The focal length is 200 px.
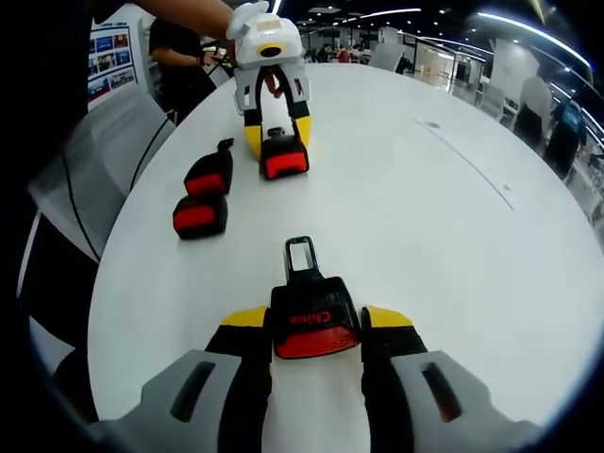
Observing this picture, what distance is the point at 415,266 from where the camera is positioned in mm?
144

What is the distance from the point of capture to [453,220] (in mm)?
172

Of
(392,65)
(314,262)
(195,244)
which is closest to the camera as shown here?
(314,262)

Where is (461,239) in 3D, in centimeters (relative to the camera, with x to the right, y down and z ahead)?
(15.1, 1.7, 15.6)

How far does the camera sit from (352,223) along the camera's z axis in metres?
0.18

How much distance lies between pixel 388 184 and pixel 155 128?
57.5 cm

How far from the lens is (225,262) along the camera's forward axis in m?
0.16

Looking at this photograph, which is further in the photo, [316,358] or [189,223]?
[189,223]

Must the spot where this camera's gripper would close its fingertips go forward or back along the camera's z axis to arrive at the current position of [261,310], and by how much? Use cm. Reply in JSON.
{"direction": "back", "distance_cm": 2.6}

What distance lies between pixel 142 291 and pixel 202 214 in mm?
102

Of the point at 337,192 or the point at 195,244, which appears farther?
the point at 337,192

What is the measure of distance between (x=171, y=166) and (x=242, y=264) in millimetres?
264

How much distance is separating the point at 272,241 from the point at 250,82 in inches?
8.06

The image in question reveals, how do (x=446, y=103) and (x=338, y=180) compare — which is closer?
(x=338, y=180)

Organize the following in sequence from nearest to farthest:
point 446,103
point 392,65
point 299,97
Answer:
point 299,97
point 446,103
point 392,65

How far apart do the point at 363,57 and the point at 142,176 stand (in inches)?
203.82

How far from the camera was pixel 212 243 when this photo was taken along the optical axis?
170mm

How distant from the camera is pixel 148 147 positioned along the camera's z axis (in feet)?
1.22

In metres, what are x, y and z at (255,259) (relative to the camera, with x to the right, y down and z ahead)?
(-0.044, 0.030, 0.158)

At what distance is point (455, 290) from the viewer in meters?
0.12

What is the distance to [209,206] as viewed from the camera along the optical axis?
0.538 feet

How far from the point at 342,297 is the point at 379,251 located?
0.06 meters

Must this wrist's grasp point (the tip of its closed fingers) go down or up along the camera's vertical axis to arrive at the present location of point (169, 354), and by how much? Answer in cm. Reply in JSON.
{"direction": "down", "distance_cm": 4.1}

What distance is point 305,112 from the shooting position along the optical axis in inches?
9.27

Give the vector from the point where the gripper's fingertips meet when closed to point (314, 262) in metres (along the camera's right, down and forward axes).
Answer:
(0.001, -0.031, 0.024)

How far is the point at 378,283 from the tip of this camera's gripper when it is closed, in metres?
0.05

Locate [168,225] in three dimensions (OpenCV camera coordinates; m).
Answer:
(-0.162, 0.004, 0.189)
